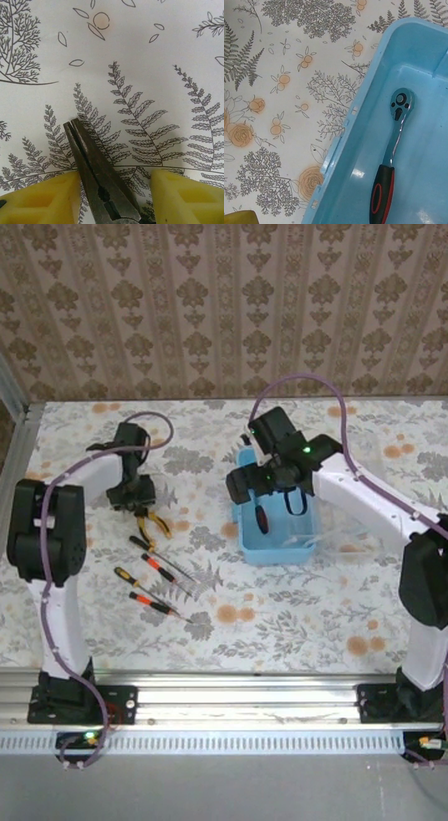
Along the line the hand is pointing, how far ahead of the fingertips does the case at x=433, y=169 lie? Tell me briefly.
Approximately 12.9 cm.
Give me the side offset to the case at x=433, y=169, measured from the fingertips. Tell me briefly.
7.2 cm right to line up with the case at x=433, y=169.
